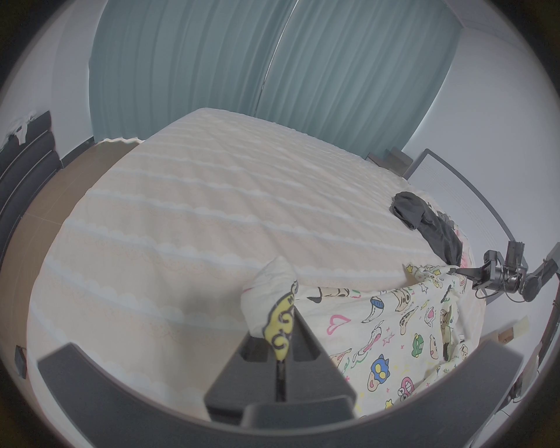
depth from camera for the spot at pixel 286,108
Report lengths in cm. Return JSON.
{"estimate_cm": 104.1}

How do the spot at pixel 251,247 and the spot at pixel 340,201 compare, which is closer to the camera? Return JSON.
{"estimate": "spot at pixel 251,247"}

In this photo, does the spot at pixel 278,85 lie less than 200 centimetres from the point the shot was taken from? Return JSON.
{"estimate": true}

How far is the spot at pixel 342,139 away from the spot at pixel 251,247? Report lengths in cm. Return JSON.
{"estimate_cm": 153.0}

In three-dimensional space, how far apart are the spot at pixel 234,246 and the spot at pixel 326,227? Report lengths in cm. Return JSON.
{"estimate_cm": 18.7}

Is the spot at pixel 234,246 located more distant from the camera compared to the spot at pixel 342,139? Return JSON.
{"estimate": false}

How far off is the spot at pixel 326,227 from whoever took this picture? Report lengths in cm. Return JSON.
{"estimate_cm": 30.1}

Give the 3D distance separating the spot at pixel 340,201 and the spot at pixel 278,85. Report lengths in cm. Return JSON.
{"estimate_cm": 111.3}

